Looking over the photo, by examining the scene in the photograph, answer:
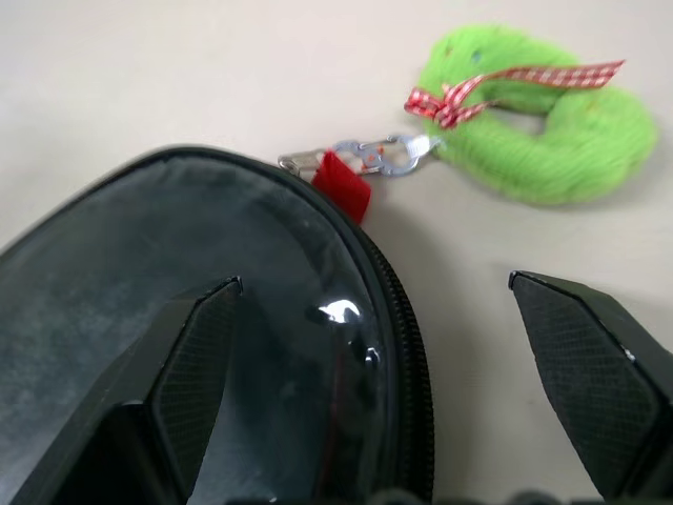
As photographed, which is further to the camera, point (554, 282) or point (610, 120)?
point (610, 120)

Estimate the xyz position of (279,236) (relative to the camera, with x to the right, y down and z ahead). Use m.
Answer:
(-0.014, -0.005, 0.115)

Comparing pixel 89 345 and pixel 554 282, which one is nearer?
pixel 554 282

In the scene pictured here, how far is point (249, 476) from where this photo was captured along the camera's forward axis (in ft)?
0.29

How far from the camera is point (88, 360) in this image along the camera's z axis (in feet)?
0.39

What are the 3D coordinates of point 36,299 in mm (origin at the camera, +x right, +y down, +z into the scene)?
(-97, 15, 135)

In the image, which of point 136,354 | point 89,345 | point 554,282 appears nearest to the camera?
point 136,354

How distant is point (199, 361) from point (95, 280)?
76mm

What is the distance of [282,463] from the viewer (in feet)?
0.29

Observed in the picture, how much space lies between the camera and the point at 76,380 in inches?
4.60

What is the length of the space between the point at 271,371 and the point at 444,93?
109 millimetres

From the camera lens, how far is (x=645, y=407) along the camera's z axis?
0.06 metres

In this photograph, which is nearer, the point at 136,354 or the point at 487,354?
the point at 136,354

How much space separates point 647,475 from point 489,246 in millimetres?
76

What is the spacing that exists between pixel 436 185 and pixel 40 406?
0.462ft

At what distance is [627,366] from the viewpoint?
64 millimetres

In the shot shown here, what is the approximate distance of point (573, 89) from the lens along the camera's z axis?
0.434 ft

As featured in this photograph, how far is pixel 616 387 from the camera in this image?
0.215 feet

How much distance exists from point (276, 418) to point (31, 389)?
81 millimetres

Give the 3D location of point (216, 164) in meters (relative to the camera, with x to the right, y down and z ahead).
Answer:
(-0.037, -0.029, 0.135)

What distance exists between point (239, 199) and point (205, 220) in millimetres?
13

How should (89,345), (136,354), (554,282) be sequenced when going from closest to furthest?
(136,354), (554,282), (89,345)

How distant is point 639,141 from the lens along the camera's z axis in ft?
0.39
